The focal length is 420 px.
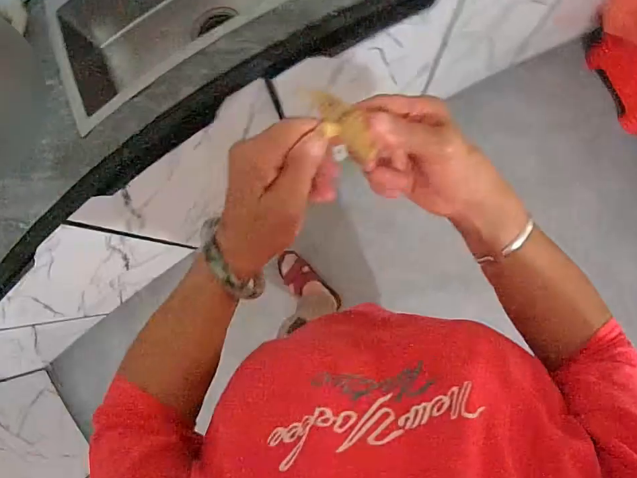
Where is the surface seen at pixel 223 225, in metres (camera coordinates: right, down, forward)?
(-0.069, -0.011, 0.296)

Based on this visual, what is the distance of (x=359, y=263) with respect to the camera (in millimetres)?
1373

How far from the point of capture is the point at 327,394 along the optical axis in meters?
0.278

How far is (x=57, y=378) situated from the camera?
54.67 inches

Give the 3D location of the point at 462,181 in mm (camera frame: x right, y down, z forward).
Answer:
(104, -43, 289)

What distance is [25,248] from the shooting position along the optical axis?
590mm

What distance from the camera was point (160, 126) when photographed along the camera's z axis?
0.597 m

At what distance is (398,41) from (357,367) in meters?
0.641

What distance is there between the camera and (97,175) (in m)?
0.597

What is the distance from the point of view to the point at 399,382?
27.9 cm

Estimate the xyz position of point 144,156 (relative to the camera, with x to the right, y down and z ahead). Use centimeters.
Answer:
(-27.7, -13.3, 60.9)

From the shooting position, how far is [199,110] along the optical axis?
0.606 metres

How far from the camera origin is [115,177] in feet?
2.000
